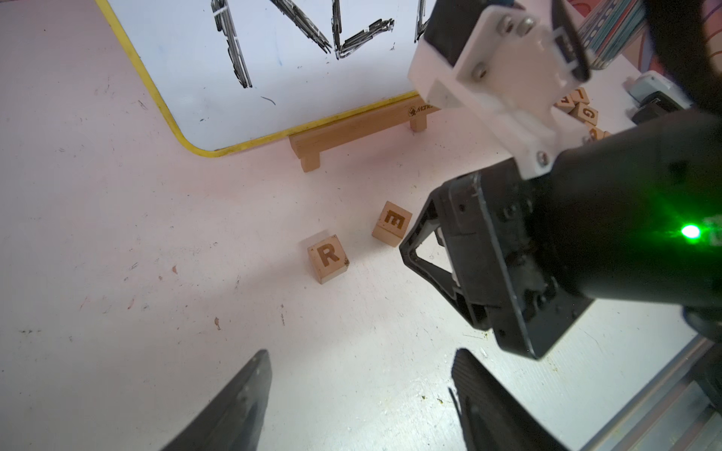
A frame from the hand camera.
the small light-wood cube @ (329,260)_width:
3.0 cm.
estimated depth of the small light-wood cube @ (329,260):
22.8 cm.
measured depth of the wooden stand @ (322,138):
24.2 cm.
